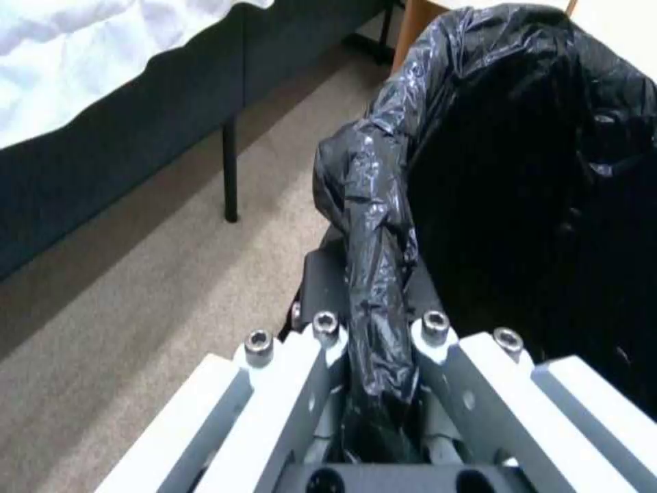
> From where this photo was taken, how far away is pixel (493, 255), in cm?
Somewhere near 21.9 cm.
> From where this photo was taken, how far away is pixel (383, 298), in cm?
Somewhere near 8.9 cm.
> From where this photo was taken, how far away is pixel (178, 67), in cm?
Somewhere near 39.9 cm.
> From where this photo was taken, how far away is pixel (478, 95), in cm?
Somewhere near 15.4 cm.
